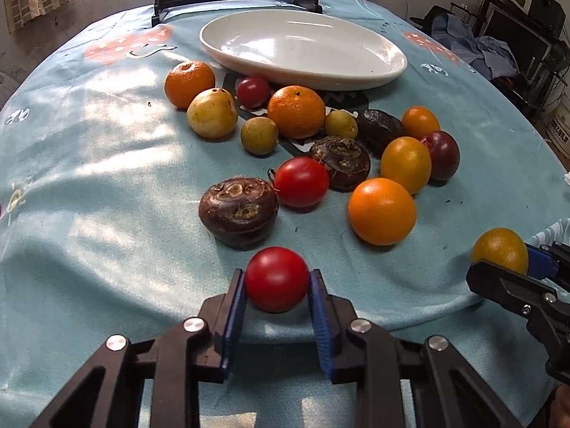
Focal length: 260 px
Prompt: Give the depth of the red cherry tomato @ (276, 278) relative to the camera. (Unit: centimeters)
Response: It's about 10.7 cm away.

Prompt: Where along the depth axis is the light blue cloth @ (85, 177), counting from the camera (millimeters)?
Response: Looks like 161 mm.

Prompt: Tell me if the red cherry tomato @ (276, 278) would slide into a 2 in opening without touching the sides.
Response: yes

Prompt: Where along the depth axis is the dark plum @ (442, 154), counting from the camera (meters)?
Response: 0.160 m from the camera.

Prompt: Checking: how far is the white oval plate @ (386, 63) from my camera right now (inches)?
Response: 11.0 in.

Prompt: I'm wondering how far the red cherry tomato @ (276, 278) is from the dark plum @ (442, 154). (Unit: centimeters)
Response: Somewhere around 15.0 cm.

